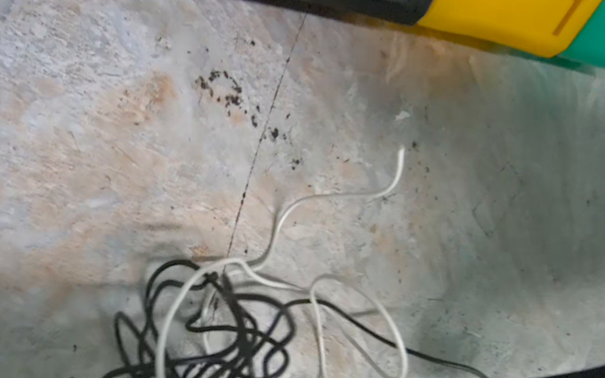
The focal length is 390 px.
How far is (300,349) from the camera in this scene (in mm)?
160

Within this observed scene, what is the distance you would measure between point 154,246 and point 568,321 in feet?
0.889

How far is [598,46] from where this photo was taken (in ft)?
0.986

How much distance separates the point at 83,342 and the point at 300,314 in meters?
0.088

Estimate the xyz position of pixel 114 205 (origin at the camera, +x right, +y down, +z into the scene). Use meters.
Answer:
(-0.067, 0.005, 0.130)

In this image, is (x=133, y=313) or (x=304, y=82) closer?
(x=133, y=313)

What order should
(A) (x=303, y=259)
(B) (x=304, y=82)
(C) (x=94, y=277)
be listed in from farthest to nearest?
1. (B) (x=304, y=82)
2. (A) (x=303, y=259)
3. (C) (x=94, y=277)

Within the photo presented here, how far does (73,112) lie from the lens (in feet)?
0.427

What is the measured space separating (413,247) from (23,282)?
180 mm

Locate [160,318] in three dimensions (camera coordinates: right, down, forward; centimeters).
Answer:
(-5.0, 4.3, 12.8)

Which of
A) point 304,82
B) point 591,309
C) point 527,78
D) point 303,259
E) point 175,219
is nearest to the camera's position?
point 175,219

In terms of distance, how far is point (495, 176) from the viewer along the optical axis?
0.900ft

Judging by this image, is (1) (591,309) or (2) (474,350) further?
(1) (591,309)

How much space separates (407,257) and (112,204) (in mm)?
147

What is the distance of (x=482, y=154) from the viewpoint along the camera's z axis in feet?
0.893

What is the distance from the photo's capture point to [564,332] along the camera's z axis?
277 millimetres

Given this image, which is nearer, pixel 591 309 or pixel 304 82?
pixel 304 82

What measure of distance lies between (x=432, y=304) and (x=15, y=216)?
194 mm

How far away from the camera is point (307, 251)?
17.6cm

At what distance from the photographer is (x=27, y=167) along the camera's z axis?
116 millimetres

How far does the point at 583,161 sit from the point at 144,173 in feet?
1.071

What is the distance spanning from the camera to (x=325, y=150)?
0.649 feet

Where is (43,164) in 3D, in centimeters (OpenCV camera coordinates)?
(-8.7, -0.9, 11.9)
